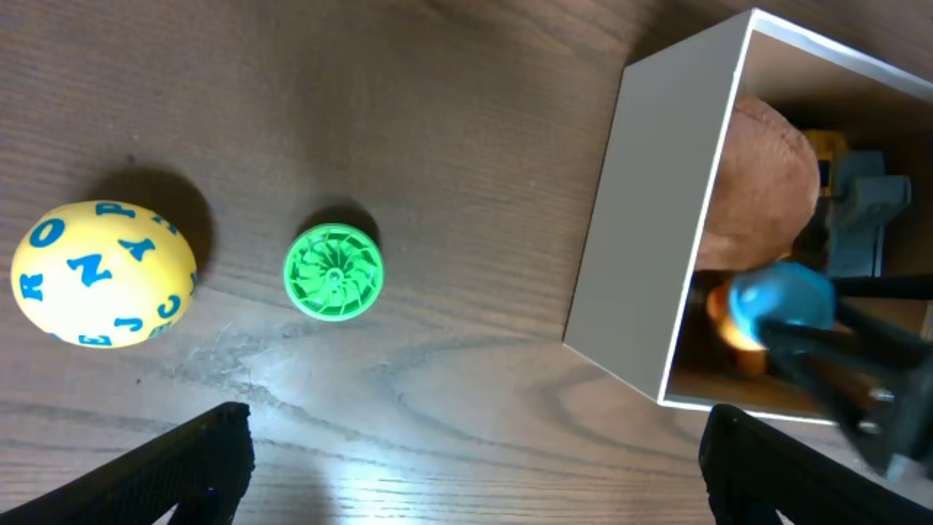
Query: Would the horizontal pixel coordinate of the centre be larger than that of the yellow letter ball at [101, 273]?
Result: yes
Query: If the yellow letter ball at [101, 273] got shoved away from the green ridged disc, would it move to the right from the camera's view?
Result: no
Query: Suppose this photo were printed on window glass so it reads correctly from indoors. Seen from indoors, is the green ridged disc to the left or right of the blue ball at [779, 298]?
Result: left
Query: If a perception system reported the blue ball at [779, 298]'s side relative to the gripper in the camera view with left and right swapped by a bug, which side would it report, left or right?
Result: left
